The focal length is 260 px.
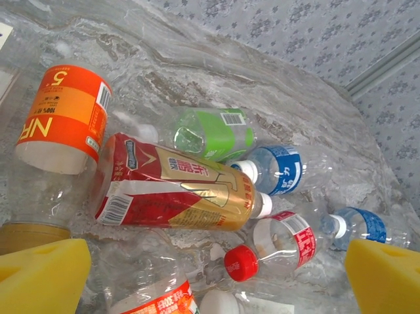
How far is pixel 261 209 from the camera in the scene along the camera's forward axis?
280 mm

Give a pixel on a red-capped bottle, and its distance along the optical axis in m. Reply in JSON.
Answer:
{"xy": [282, 243], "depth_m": 0.261}

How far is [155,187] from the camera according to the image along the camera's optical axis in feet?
0.628

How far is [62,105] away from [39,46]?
13.7 centimetres

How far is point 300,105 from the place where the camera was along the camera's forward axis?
1.801 feet

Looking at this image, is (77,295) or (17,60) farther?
(17,60)

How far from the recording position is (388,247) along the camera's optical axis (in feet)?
0.267

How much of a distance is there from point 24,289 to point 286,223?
24.4 centimetres

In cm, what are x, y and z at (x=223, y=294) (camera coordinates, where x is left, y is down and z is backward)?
(-0.9, 11.7, -21.9)

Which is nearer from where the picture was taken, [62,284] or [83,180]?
[62,284]

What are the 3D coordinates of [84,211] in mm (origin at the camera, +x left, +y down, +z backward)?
(111, 46, -221)

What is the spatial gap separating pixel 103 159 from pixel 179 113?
0.105 metres

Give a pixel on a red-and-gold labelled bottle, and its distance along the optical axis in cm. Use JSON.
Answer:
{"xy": [177, 190], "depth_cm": 20.1}

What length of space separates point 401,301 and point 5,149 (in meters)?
0.271

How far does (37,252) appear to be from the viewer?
0.079 metres

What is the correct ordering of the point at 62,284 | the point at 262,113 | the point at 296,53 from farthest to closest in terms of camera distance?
the point at 296,53, the point at 262,113, the point at 62,284

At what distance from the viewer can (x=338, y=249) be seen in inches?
15.02

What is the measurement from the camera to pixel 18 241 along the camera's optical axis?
16.2cm

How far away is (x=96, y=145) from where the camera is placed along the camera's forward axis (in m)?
0.207
